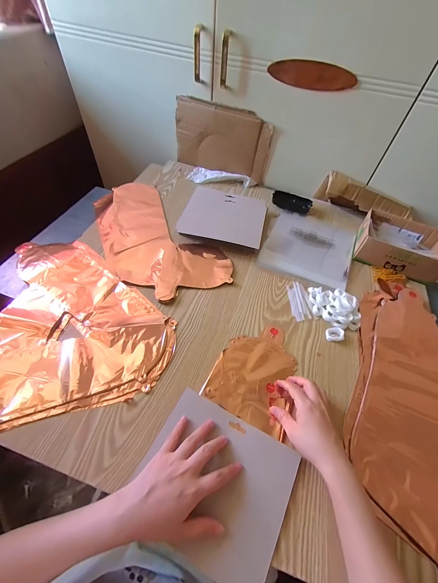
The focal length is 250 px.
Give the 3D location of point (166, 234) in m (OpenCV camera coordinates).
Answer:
(-0.129, -0.140, 0.623)

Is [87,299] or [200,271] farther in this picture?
[200,271]

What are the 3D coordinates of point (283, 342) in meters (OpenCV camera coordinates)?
(0.121, 0.096, 0.473)

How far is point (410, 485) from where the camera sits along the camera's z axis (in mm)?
352

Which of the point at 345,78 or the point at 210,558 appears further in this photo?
the point at 345,78

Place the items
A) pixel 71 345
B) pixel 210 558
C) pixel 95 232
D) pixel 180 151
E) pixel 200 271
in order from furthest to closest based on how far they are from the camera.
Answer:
pixel 180 151 > pixel 95 232 > pixel 200 271 > pixel 71 345 > pixel 210 558

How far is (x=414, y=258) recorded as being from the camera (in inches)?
22.10

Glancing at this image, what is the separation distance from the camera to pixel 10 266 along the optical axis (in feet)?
1.800

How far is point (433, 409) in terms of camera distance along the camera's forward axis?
41.2cm

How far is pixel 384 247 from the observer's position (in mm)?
573

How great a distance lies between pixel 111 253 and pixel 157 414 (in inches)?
14.22

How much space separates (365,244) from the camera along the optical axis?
1.908 feet

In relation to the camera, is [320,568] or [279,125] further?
[279,125]

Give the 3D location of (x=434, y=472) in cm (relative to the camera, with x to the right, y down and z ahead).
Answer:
(30.6, 25.7, 35.9)

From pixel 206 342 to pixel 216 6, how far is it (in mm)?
714

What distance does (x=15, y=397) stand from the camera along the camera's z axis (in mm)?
378

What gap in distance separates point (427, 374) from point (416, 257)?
25.7 centimetres

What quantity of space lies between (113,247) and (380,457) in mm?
627

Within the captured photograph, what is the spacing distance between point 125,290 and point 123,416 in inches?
9.21

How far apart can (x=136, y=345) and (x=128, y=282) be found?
0.147 metres

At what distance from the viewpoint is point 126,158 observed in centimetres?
109.2

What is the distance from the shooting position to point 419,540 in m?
0.321

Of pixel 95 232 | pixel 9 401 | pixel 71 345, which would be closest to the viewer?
pixel 9 401
